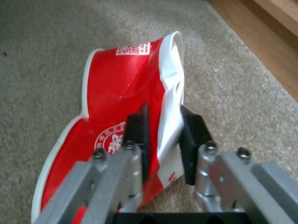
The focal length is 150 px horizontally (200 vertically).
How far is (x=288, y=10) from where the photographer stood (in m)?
0.25

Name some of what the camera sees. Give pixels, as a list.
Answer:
- crushed red-and-white cup (124, 90)
